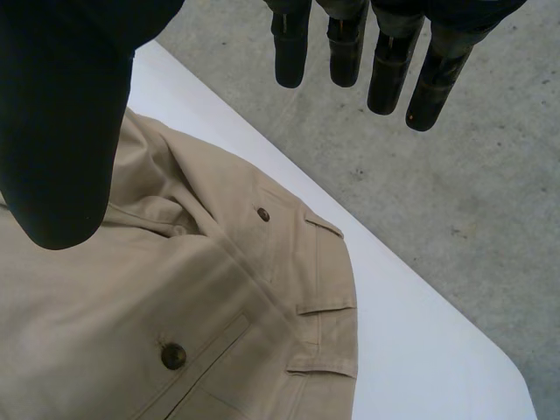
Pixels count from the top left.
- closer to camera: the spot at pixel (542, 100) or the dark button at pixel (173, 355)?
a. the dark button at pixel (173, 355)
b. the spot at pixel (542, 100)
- a
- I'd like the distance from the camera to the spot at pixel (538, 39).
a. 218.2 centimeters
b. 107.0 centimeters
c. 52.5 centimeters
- c
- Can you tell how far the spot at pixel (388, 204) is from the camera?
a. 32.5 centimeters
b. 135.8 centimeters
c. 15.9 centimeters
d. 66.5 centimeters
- d
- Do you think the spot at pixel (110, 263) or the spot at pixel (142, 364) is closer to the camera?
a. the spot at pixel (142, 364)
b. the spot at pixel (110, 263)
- a
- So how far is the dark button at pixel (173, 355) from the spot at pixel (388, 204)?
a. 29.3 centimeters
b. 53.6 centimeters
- b
